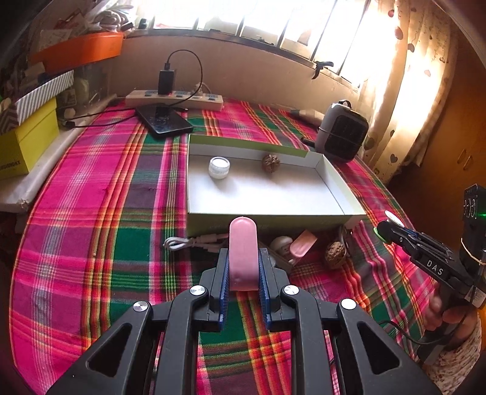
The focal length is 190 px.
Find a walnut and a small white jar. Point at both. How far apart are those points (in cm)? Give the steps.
Walnut: at (271, 163), depth ≈ 27.0 cm
Small white jar: at (219, 168), depth ≈ 23.4 cm
Offset across the image ≈ 7.3 cm
Depth offset = 27.0 - 23.4 = 3.6 cm
Distance = √(offset across the image² + depth offset²) = √(7.3² + 3.6²) = 8.1 cm
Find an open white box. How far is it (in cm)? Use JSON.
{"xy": [273, 197], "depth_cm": 24.9}
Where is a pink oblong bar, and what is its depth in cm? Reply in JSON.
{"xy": [243, 249], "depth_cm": 11.2}
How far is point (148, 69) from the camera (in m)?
0.402
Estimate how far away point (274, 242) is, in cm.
18.0
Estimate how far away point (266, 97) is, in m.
0.574
